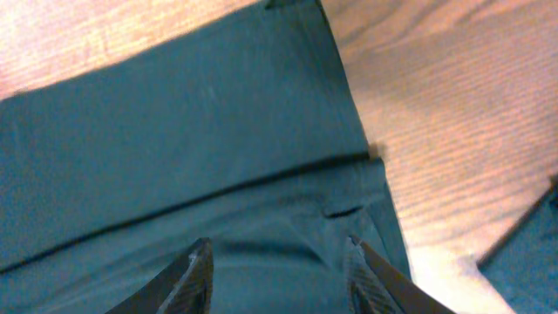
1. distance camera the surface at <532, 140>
About 21.6 centimetres.
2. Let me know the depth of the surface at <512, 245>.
21.7 centimetres.
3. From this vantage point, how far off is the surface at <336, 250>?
Looks like 24.6 centimetres.
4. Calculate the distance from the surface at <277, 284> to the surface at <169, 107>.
Estimated: 19.5 centimetres.
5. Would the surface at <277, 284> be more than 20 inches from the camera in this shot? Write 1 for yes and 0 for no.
0
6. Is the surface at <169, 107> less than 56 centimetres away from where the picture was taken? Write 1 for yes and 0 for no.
1
